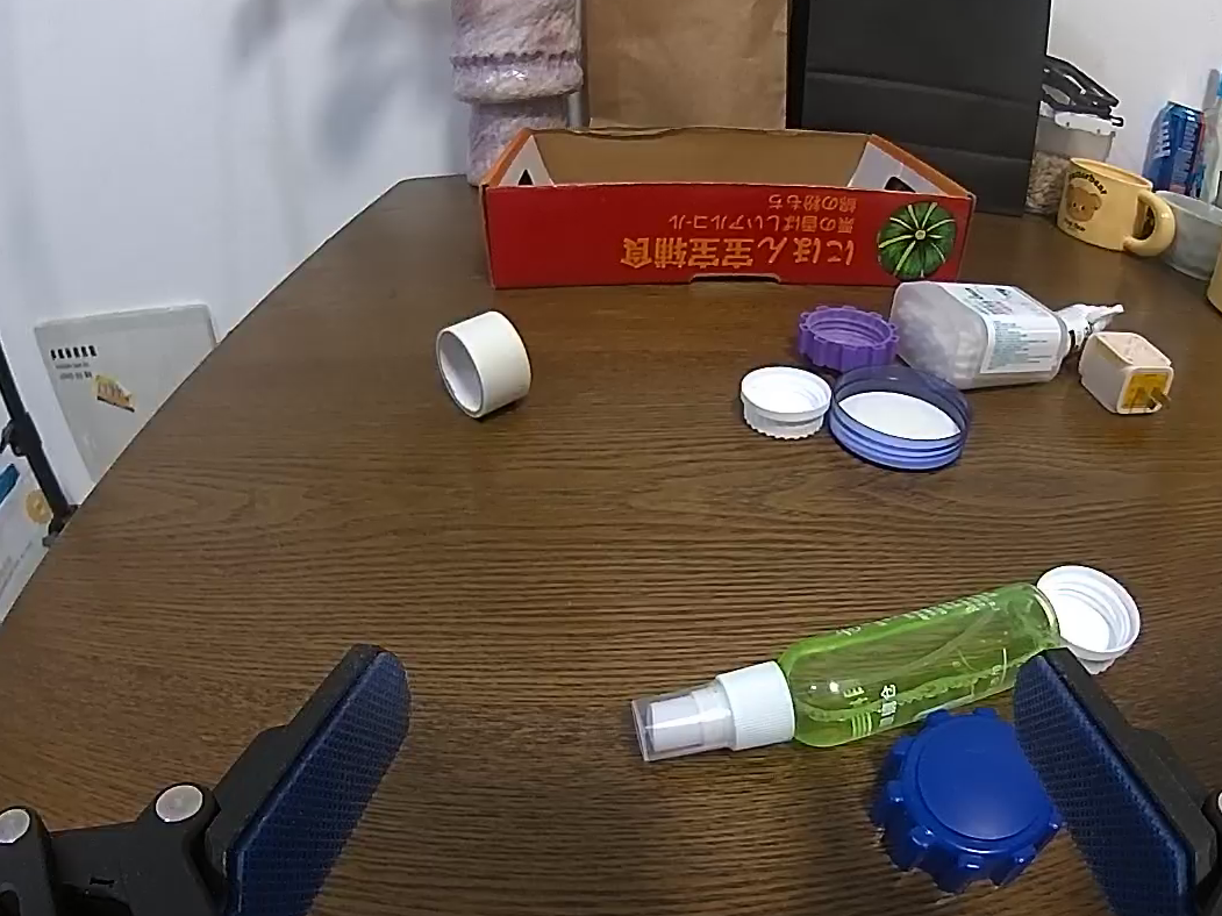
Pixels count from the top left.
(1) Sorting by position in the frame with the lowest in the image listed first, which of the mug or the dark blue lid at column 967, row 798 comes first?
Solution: The dark blue lid.
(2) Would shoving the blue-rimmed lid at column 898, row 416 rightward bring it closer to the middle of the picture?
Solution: No.
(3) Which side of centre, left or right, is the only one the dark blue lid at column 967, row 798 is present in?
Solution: Right.
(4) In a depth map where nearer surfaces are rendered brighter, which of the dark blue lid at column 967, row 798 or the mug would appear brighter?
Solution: The dark blue lid.
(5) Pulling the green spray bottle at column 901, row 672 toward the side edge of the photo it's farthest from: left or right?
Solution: Left.
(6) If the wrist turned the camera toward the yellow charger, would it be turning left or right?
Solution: Right.
